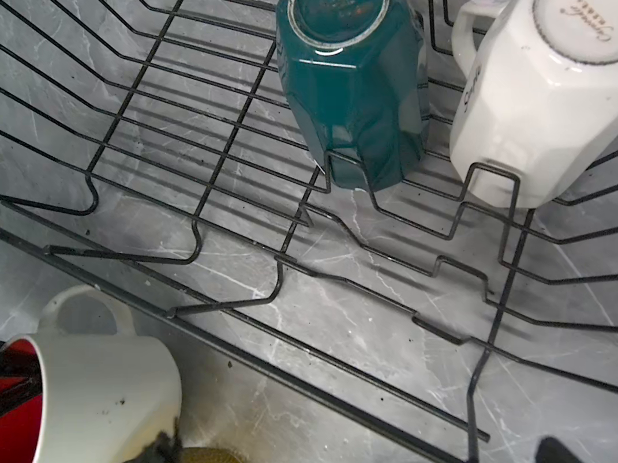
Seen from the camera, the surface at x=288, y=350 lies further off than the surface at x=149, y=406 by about 3.7 cm.
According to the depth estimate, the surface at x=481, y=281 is 25.7 cm from the camera.
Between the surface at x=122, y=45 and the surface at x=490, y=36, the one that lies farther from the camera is the surface at x=122, y=45.
